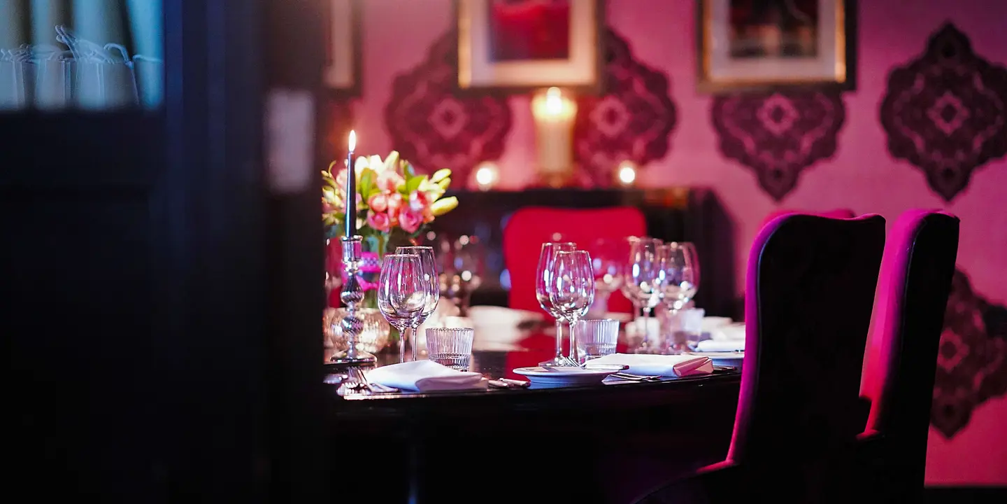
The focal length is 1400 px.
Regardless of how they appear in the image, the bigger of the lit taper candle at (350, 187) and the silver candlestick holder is the silver candlestick holder.
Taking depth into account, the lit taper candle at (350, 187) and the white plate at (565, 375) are 0.6 m apart.
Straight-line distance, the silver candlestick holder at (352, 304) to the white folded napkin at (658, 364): 0.6 m.
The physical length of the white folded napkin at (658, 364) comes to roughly 0.2 m.
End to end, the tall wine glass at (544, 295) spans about 0.2 m.
